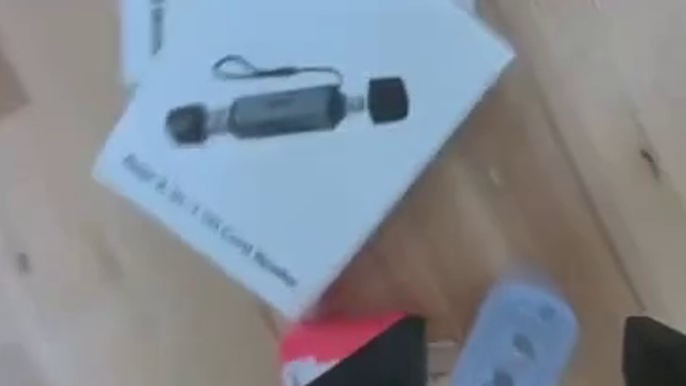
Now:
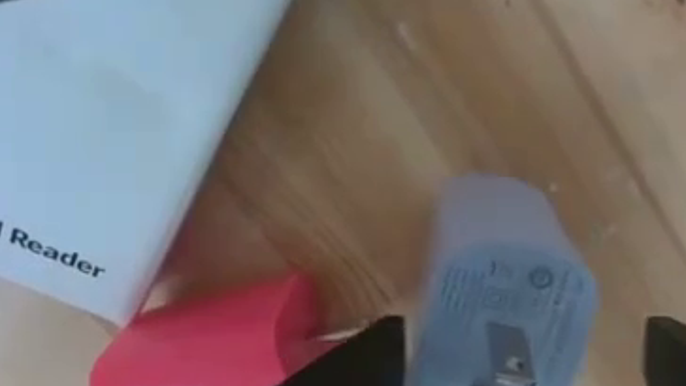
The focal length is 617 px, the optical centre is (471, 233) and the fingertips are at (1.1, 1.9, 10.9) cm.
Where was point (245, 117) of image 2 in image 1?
[397, 213]
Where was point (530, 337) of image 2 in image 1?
[535, 345]
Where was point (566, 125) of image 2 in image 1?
[581, 236]
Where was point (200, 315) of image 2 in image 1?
[344, 323]
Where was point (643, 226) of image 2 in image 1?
[621, 299]
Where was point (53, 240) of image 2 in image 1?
[277, 261]
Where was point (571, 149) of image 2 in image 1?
[582, 251]
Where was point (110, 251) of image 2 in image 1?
[306, 273]
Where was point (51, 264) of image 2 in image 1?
[270, 276]
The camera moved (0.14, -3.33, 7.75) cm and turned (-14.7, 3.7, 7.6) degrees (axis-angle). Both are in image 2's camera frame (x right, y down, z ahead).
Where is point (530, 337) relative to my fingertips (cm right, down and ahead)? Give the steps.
Same point in image 1: (535, 345)
Lens distortion: small
With the camera's turn undone = (535, 345) rotated by (14.7, -3.7, -7.6) degrees = (498, 179)
Shift in y = 179 - 337 = -158 px
Pixels from centre = 179 - 233 = -54 px
Depth = (focal length × move down - pixels from centre × move ahead) / shift = (617 × (-3.33) - (-54) × 7.75) / (-158) = (-2054.61 - (-418.5)) / (-158) = -1636.11 / (-158) = 10.4 cm
Right of the camera = (x - centre x) × depth / focal length = (530 - 471) × 10.4 / 617 = 1.0 cm
Down from the camera = (y - centre y) × depth / focal length = (337 - 233) × 10.4 / 617 = 1.8 cm
Offset = (right, down, depth) - fingertips = (1.0, 1.8, 10.4) - (1.1, 1.9, 10.9) = (-0.1, -0.1, -0.5) cm
Between the fingers? yes
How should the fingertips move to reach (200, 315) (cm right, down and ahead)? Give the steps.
Same point in image 1: (344, 323)
Lens distortion: small
With the camera's turn undone = (344, 323) rotated by (14.7, -3.7, -7.6) degrees = (306, 183)
Shift in y = 183 - 315 = -132 px
Pixels from centre = 183 - 233 = -50 px
Depth = (focal length × move down - pixels from centre × move ahead) / shift = (617 × (-3.33) - (-50) × 7.75) / (-132) = (-2054.61 - (-387.5)) / (-132) = -1667.11 / (-132) = 12.6 cm
Right of the camera = (x - centre x) × depth / focal length = (200 - 471) × 12.6 / 617 = -5.5 cm
Down from the camera = (y - centre y) × depth / focal length = (315 - 233) × 12.6 / 617 = 1.7 cm
Offset = (right, down, depth) - fingertips = (-5.5, 1.7, 12.6) - (1.1, 1.9, 10.9) = (-6.6, -0.2, 1.7) cm
Between the fingers? no
